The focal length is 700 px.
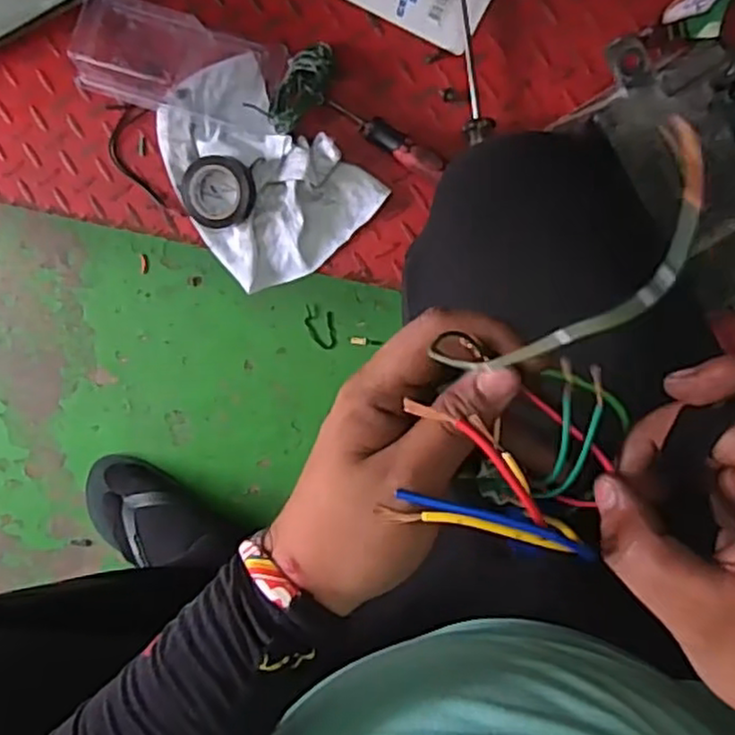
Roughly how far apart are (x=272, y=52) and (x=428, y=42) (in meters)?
0.130

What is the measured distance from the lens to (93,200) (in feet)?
2.026

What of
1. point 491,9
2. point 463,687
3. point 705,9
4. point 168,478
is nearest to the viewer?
point 463,687

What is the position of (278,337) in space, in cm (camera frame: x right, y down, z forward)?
(-9.7, -3.2, 76.5)

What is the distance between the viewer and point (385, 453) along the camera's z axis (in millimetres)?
273

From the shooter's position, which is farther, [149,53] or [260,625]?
[149,53]

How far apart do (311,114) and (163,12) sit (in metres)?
0.155

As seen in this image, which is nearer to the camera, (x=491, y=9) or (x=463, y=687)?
(x=463, y=687)

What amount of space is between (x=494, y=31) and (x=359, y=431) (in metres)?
0.438

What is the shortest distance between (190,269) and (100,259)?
106 mm

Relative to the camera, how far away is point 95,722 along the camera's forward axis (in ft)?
0.937

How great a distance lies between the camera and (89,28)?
581mm

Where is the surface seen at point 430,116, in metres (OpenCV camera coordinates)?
(0.051, -0.208, 0.586)

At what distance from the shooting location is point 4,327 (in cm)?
79.5

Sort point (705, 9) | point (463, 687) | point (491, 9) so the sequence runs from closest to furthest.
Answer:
1. point (463, 687)
2. point (705, 9)
3. point (491, 9)

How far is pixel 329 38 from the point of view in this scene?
23.12 inches

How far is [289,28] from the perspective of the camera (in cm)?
59.1

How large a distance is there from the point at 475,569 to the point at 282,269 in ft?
1.052

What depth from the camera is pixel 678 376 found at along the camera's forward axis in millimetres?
256

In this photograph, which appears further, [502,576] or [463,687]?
[502,576]

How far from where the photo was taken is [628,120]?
46.9cm

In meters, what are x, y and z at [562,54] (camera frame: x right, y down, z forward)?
(0.157, -0.253, 0.578)
